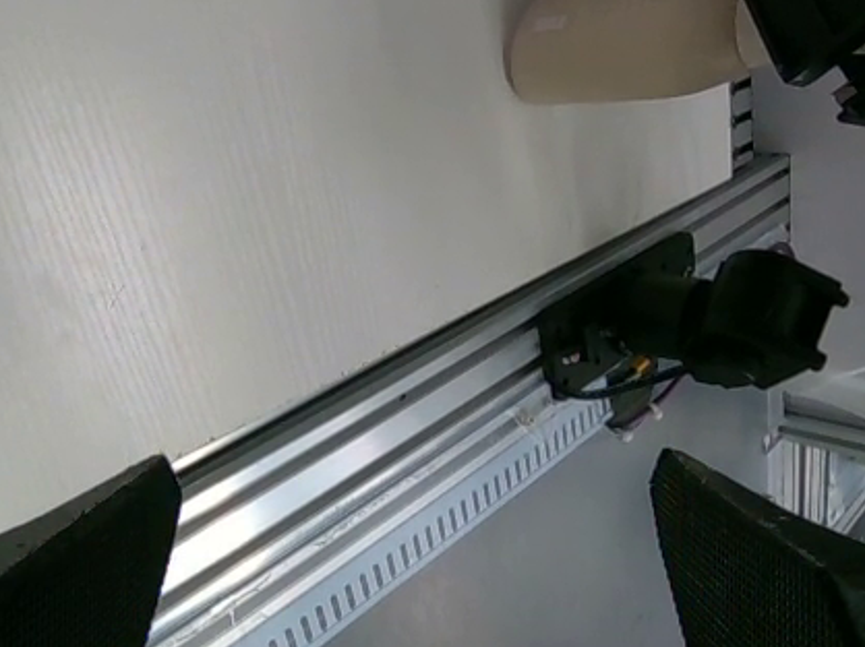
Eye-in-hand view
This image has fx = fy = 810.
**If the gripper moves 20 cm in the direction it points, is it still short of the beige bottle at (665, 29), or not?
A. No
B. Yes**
B. Yes

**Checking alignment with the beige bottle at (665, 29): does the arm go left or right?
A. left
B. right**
B. right

